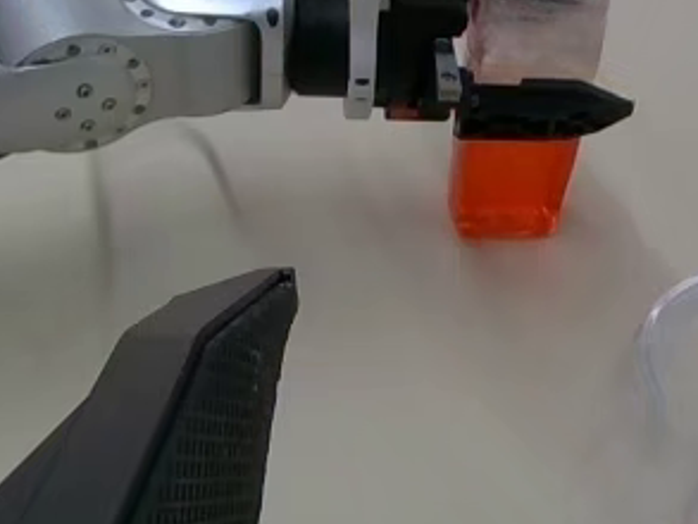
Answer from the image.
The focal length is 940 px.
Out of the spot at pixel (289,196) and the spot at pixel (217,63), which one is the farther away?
the spot at pixel (289,196)
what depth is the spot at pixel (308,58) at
14.6 inches
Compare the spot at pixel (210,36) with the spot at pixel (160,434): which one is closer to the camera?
the spot at pixel (160,434)
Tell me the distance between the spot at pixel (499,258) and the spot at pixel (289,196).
4.2 inches
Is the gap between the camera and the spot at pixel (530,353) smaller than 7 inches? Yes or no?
no
